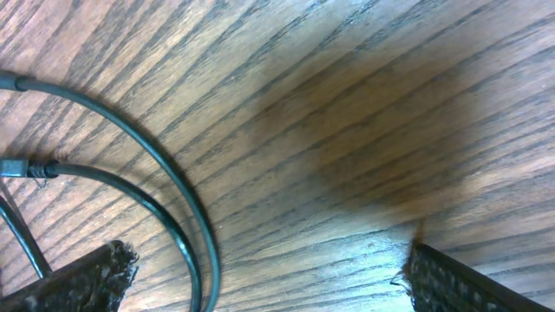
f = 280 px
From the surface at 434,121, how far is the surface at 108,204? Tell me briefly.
Approximately 13.4 cm.
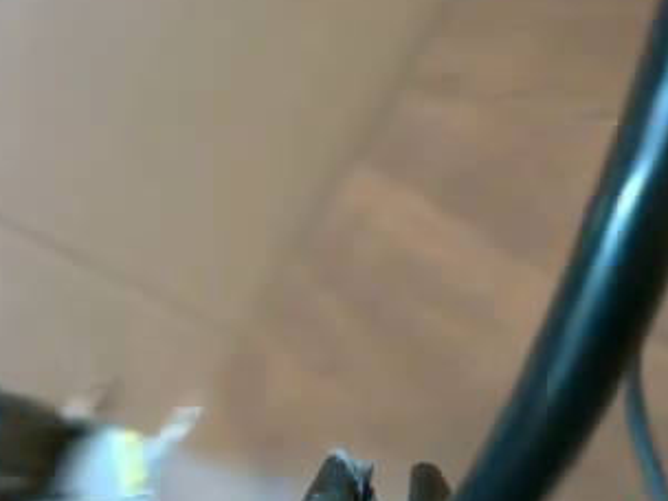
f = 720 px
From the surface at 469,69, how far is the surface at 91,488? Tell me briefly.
Approximately 249.1 cm.
